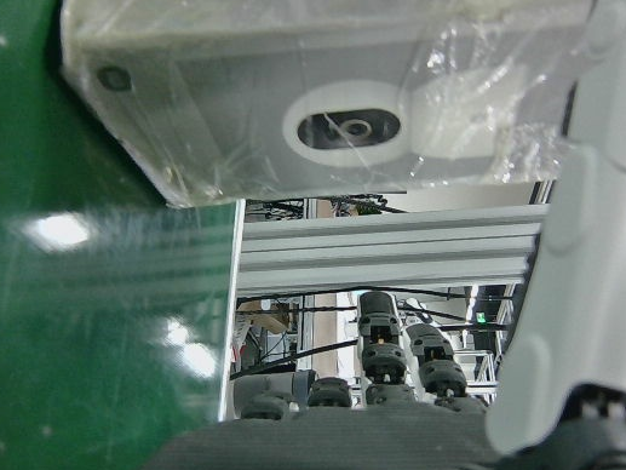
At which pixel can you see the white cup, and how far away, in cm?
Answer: I can't see the white cup here.
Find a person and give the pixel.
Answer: I can't see the person here.
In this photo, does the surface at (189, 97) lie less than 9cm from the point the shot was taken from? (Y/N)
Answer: N.
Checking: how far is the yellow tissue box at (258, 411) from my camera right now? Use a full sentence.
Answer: I'd need a view that shows the yellow tissue box, and this one doesn't.
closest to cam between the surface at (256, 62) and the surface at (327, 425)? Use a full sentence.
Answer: Between the surface at (327, 425) and the surface at (256, 62), the nearer to the camera turns out to be the surface at (327, 425).
